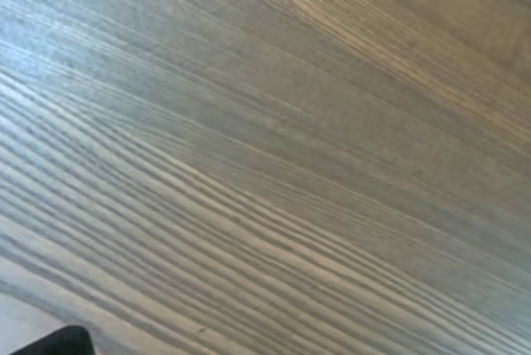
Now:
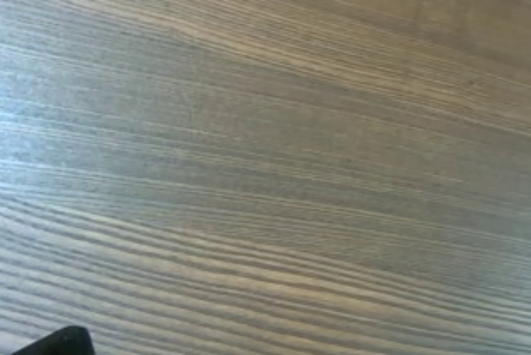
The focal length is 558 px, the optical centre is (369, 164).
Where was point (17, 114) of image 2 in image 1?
[129, 43]
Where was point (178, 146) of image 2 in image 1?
[268, 115]
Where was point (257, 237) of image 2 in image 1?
[318, 221]
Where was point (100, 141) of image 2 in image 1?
[198, 90]
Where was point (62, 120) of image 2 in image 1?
[168, 61]
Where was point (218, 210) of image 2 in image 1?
[289, 185]
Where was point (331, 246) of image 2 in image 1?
[383, 247]
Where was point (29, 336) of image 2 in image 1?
[85, 258]
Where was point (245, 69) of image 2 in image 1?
[348, 58]
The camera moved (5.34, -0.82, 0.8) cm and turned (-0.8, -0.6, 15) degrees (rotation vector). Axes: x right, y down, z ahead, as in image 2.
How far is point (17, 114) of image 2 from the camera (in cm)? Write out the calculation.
Same point in image 1: (129, 43)
Lens distortion: small
Without the rotation = (129, 43) rotated by (0.8, 0.6, -15) degrees = (111, 101)
Shift in x = 111 − 17 = 94 px
Pixels from centre = 111 − 369 = -258 px
Depth = (focal length × move right − pixels from centre × move ahead) / shift = (558 × 5.34 − (-258) × 0.8) / 94 = (2979.72 − (-206.4)) / 94 = 3186.12 / 94 = 33.9 cm
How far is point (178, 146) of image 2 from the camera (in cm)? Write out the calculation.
Same point in image 1: (268, 115)
Lens distortion: small
Without the rotation = (268, 115) rotated by (0.8, 0.6, -15) degrees = (264, 134)
Shift in x = 264 − 178 = 86 px
Pixels from centre = 264 − 369 = -105 px
Depth = (focal length × move right − pixels from centre × move ahead) / shift = (558 × 5.34 − (-105) × 0.8) / 86 = (2979.72 − (-84)) / 86 = 3063.72 / 86 = 35.6 cm
